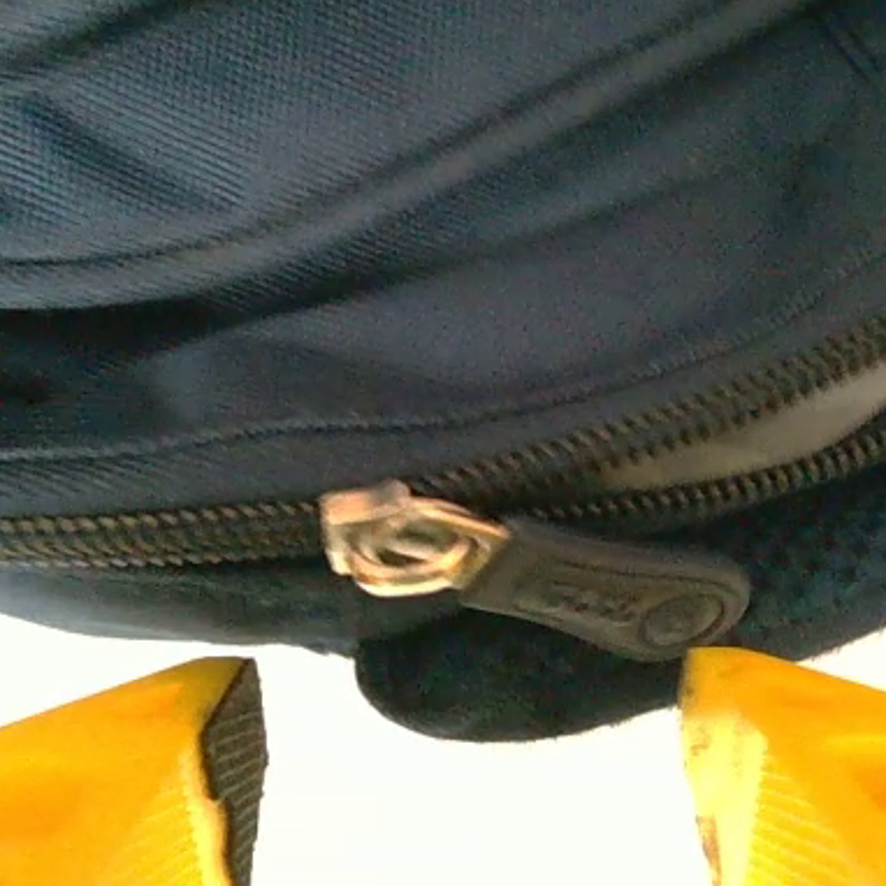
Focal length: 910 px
Input: Suppose the frame gets spun around a half turn. Would the zipper track at (x=274, y=529) then be to the left or right of the metal zip slider at (x=634, y=599)?
Output: right
Input: If the metal zip slider at (x=634, y=599) shifted slightly right in the frame, would the horizontal distance between the metal zip slider at (x=634, y=599) and the zipper track at (x=274, y=529) shrink?
Output: no
